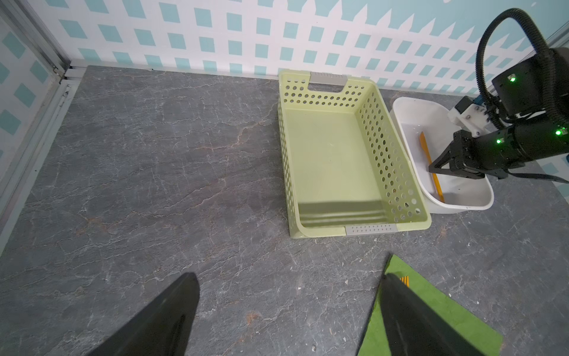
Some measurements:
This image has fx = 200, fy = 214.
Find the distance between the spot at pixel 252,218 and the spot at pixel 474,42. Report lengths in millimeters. 709 mm
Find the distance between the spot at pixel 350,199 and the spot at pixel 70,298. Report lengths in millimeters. 417 mm
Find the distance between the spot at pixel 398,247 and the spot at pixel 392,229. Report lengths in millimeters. 110 mm
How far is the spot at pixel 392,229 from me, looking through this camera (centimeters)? 27.5 cm
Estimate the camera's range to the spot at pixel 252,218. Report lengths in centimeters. 32.8 cm
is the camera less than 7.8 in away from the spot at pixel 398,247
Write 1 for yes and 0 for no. 0
